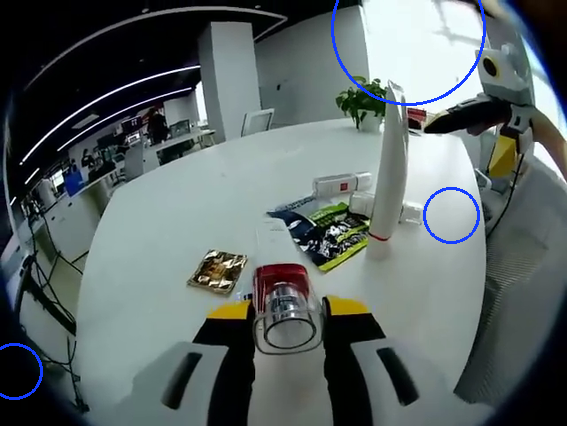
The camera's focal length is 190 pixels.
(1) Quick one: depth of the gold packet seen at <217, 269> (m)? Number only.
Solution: 0.214
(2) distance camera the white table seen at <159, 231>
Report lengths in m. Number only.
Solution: 0.298
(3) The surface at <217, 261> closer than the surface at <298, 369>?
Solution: nope
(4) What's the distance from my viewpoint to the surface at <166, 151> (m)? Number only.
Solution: 2.708
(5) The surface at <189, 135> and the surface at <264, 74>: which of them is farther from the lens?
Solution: surface at <264, 74>
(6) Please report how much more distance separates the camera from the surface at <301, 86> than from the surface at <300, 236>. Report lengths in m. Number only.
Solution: 2.354
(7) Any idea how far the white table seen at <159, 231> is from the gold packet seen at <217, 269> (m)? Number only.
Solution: 0.185
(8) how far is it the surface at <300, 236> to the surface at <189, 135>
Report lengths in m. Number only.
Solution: 2.776
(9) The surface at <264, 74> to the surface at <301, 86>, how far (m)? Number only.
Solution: 0.975
